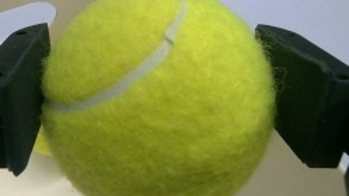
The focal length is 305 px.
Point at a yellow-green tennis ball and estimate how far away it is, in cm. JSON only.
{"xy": [157, 107], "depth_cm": 7.4}
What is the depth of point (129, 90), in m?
0.08
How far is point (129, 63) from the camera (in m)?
0.08
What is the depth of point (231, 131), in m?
0.08
